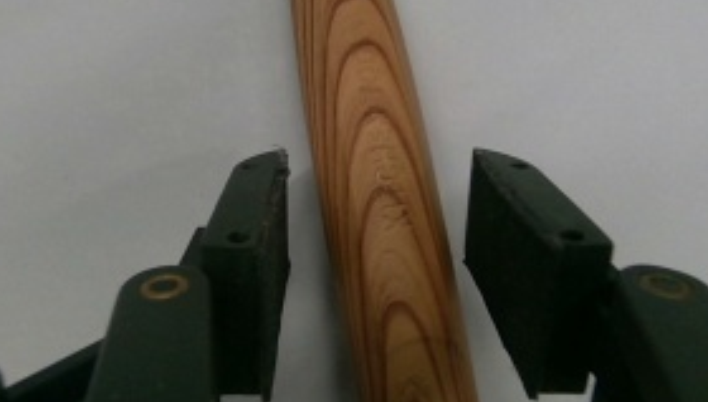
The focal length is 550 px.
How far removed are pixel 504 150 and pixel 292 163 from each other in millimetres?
47

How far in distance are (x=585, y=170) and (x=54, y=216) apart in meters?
0.114

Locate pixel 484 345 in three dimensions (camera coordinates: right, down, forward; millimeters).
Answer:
(26, 28, 112)

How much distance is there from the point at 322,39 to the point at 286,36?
0.058 ft

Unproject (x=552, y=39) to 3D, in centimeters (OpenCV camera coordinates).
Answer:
(4.6, -3.8, 12.7)

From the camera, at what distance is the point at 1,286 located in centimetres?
10.9

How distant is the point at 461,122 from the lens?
0.123 metres

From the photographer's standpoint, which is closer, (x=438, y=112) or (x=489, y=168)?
(x=489, y=168)

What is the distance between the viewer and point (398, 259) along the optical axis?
0.099m

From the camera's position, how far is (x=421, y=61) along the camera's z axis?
0.125 m

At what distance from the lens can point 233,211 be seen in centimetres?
7.6

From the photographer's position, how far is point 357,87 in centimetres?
10.6

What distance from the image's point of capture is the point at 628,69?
127 millimetres

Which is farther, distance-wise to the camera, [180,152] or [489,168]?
[180,152]

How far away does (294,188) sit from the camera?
116 millimetres

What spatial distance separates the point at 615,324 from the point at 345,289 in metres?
0.047

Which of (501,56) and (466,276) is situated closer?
(466,276)

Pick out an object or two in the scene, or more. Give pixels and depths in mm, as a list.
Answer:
- wooden handle (372, 178): 102 mm
